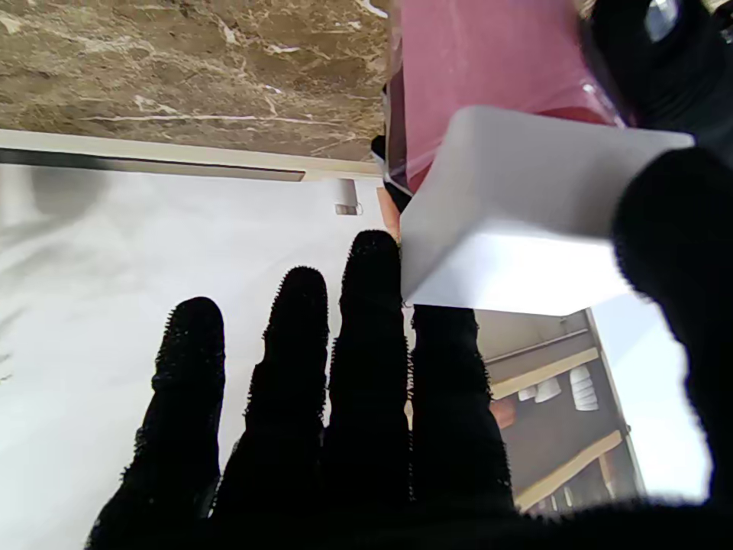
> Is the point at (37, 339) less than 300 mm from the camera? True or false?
false
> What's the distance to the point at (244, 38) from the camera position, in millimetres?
363
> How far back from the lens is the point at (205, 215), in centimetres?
60.7
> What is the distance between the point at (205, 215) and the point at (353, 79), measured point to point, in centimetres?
30.0
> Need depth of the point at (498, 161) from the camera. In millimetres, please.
78
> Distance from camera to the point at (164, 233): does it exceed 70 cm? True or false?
false
